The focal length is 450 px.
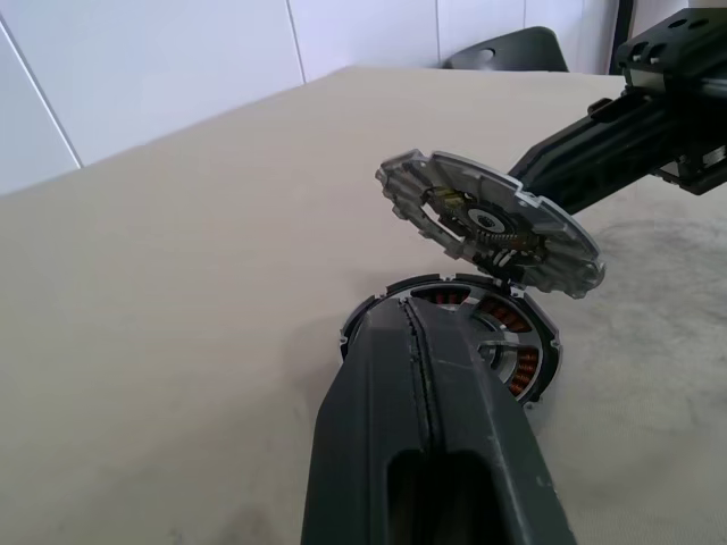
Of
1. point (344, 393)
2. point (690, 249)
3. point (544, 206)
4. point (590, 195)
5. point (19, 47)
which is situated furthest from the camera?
point (19, 47)

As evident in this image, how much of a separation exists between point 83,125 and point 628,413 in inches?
22.50

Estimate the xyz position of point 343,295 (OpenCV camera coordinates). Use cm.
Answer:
(-1.0, 1.2, 24.3)

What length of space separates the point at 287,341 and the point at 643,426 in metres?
0.153

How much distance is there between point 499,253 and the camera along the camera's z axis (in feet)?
0.543

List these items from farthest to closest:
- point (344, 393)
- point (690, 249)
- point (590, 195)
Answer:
point (690, 249)
point (590, 195)
point (344, 393)

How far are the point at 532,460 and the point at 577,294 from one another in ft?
0.371

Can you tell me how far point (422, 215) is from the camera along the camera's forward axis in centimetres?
17.5

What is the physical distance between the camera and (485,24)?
0.880 meters

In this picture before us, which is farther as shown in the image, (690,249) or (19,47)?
(19,47)

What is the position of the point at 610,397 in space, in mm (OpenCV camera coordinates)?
(95, 47, 168)

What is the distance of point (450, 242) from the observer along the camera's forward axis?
0.571 ft

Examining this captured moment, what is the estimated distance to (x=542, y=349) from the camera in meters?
0.156

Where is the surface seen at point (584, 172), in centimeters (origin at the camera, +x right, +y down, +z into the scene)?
(8.2, -3.8, 16.3)

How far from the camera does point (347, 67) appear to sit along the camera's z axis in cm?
78.4

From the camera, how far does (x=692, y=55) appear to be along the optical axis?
0.485 feet

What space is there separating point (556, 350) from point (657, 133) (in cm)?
8.6

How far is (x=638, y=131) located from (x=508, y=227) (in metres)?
0.063

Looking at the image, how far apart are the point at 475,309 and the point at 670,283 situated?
11.8cm

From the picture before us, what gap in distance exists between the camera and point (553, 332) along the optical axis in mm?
160

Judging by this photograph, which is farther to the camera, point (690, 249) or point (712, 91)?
point (690, 249)

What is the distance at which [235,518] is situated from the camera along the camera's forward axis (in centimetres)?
15.4

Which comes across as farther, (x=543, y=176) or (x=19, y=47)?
(x=19, y=47)
